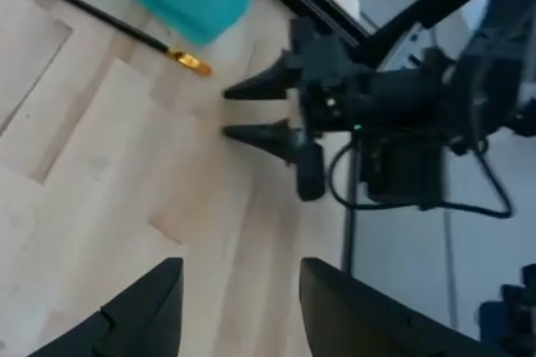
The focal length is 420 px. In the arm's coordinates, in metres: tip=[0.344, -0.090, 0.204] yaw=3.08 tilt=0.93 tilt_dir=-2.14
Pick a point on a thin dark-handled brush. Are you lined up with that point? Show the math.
Thin dark-handled brush: pixel (180, 56)
Going straight down, the gripper lands at: (45, 343)
Error right in the image ≈ 0.092 m
Error up in the image ≈ 0.296 m
Image right, in the arm's axes = (cos(yaw), sin(yaw)) = (cos(3.08), sin(3.08)) = (-0.998, 0.062)
Image up, in the arm's axes = (-sin(yaw), cos(yaw)) = (-0.062, -0.998)
Move = error right × image right + error up × image up = 0.092 × (-0.998, 0.062) + 0.296 × (-0.062, -0.998) = (-0.110, -0.290) m
Goal = tip + move = (0.344, -0.090) + (-0.110, -0.290) = (0.234, -0.380) m
Length of the move = √((-0.110)² + (-0.290)²) = 0.310 m
Lined up (within 0.02 m)? 0.310 ≥ 0.02, so no
